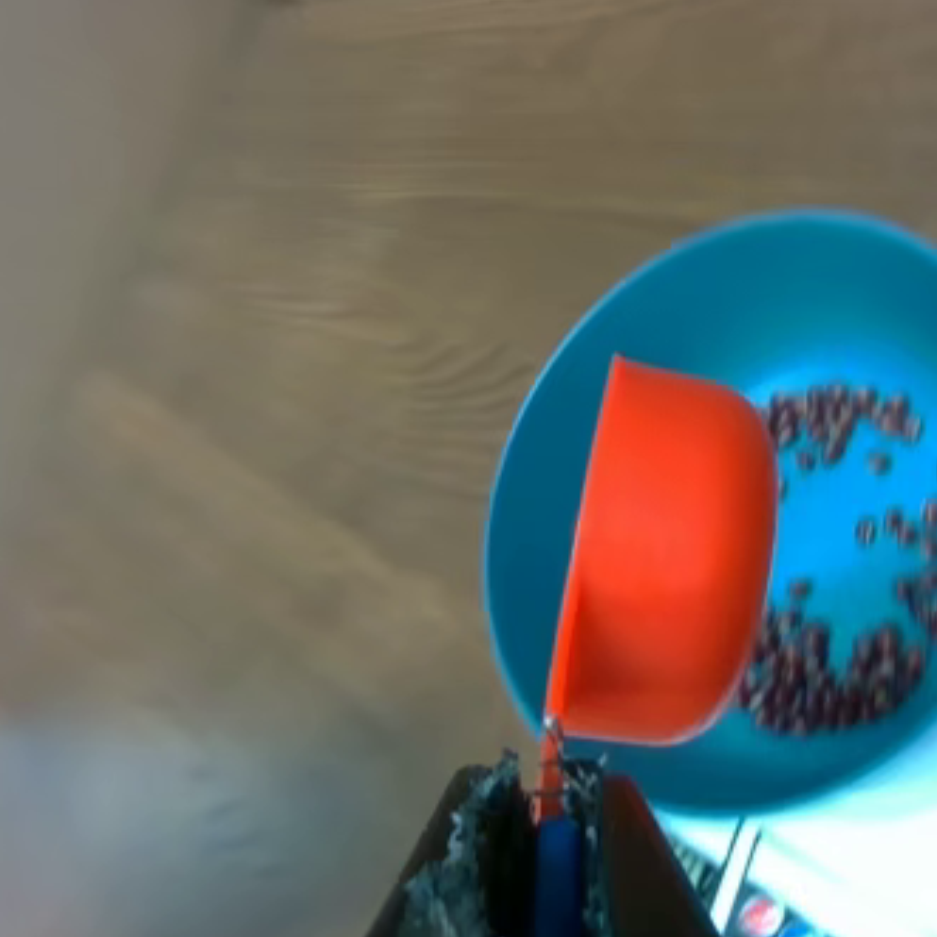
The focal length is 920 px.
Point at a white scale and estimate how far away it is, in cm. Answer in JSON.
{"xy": [867, 895], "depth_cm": 26.6}
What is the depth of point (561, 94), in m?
0.524
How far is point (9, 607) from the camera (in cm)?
79.2
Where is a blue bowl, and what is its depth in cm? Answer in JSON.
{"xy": [802, 298], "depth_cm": 28.1}
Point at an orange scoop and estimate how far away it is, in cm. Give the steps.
Pixel: (677, 499)
Edges: (637, 744), (703, 379)
Apparent size = √((703 − 637)² + (744 − 379)²) = 371 px
True size ≈ 5.7 cm
Distance = focal length × true size / apparent size = 920 × 5.7 / 371 = 14.1 cm
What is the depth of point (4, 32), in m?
0.721
